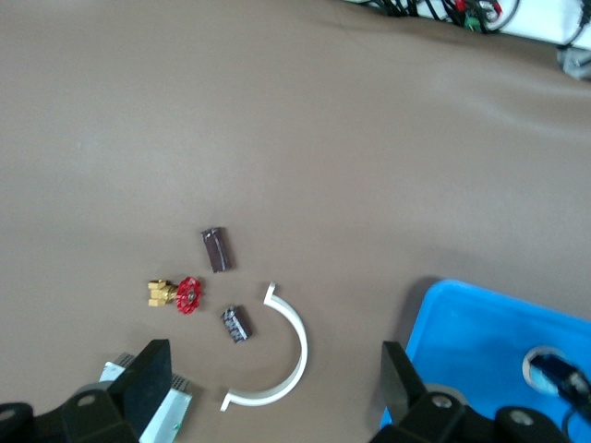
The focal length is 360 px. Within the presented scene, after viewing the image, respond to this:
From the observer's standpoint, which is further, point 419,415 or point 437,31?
point 437,31

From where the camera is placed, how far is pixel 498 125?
515mm

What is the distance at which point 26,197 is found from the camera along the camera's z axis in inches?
20.55

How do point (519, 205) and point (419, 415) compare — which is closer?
point (419, 415)

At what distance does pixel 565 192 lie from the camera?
522mm

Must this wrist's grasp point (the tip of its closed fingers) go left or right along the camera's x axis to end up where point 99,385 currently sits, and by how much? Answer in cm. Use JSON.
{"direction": "left", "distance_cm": 5.8}

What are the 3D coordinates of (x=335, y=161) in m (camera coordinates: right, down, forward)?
(0.054, -0.093, 0.518)

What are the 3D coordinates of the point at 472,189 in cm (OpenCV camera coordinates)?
(25.4, -5.2, 52.1)

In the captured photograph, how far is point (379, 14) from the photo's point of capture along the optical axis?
0.505 m

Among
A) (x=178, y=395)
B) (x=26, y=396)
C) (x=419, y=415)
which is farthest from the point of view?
(x=26, y=396)

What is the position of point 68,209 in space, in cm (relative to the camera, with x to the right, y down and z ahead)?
(-33.8, -2.4, 52.3)

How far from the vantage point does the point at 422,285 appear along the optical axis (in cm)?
53.1

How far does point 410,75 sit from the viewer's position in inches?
20.08

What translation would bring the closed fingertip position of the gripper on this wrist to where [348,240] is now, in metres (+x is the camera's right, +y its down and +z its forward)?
(0.084, -0.040, 0.362)

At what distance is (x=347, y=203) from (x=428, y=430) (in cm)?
44.2

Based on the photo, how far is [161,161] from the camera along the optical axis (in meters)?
0.518

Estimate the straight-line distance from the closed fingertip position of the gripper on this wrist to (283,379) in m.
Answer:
0.413

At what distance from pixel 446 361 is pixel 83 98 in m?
0.661

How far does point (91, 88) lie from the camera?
0.511m

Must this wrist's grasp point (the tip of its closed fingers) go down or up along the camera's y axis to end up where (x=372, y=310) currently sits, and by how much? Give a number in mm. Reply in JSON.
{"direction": "down", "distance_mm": 65}

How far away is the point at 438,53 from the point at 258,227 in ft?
1.178

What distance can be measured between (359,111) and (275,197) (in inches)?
6.80

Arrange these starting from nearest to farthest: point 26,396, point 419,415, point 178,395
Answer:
point 419,415
point 178,395
point 26,396

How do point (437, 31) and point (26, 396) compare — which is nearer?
point (437, 31)

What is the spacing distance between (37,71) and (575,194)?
802mm

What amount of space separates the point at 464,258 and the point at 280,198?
0.942ft

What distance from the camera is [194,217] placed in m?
0.524
